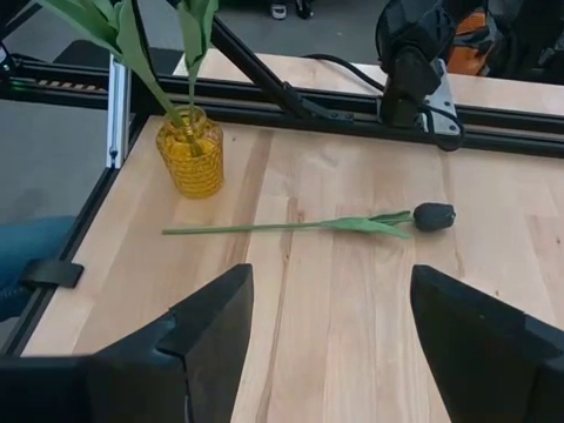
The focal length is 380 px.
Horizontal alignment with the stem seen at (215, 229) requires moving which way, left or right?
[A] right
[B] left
B
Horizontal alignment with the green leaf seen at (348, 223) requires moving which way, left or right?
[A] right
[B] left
A
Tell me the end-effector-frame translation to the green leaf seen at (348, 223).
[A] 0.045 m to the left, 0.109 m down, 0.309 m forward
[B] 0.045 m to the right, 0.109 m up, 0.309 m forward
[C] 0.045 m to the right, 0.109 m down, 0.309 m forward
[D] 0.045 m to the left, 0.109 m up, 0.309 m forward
C
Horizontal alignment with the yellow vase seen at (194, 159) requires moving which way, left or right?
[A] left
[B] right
A
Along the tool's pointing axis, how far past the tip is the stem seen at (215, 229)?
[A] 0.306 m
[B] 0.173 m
A
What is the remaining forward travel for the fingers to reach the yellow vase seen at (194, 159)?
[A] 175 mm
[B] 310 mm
B
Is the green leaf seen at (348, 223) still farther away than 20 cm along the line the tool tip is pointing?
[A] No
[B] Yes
B
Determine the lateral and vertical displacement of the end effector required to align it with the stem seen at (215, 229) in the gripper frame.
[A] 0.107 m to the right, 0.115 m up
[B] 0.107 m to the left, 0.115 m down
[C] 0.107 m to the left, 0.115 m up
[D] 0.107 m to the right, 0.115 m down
B
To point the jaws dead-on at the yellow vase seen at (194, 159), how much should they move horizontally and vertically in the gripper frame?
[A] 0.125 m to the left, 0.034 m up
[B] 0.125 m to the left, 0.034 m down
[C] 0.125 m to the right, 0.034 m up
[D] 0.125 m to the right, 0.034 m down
B
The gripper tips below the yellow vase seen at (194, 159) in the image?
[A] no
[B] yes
B
